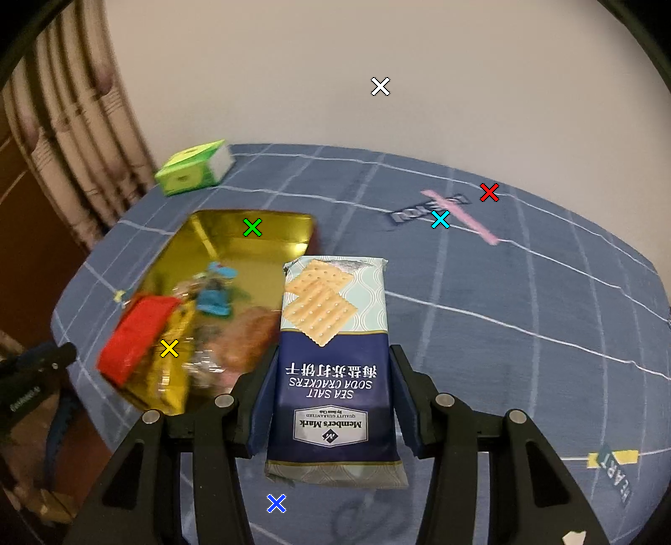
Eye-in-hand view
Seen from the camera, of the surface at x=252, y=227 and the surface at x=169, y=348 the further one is the surface at x=252, y=227.
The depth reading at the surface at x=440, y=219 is 31 centimetres.
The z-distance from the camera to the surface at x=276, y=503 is 15 centimetres.
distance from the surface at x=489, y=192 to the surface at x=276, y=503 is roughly 48 centimetres
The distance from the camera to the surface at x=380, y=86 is 34 centimetres.
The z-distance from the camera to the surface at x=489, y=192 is 35 centimetres.
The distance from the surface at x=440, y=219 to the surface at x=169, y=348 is 34 centimetres.
